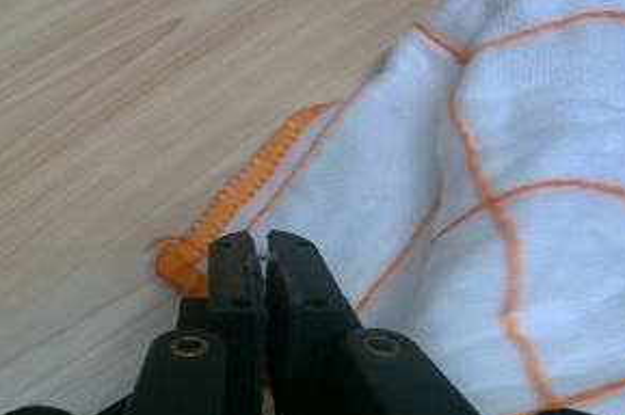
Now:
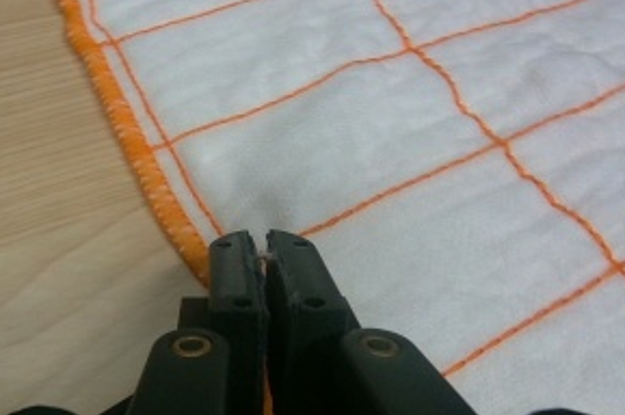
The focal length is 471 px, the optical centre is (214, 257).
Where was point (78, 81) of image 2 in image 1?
out of view
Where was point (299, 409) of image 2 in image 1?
on the gripper
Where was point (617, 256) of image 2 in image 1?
out of view
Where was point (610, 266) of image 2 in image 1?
out of view
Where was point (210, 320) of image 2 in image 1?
on the gripper
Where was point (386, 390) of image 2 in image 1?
on the gripper
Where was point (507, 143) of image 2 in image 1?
out of view
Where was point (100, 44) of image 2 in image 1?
out of view
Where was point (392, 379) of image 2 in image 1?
on the gripper
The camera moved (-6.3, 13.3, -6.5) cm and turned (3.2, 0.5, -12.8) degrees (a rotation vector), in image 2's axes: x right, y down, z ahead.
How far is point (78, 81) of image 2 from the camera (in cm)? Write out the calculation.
Same point in image 1: out of view, so can't triangulate
Depth ≈ 14.6 cm
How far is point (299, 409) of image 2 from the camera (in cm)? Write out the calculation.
Same point in image 1: it moves with the camera, so can't triangulate
Depth ≈ 7.9 cm
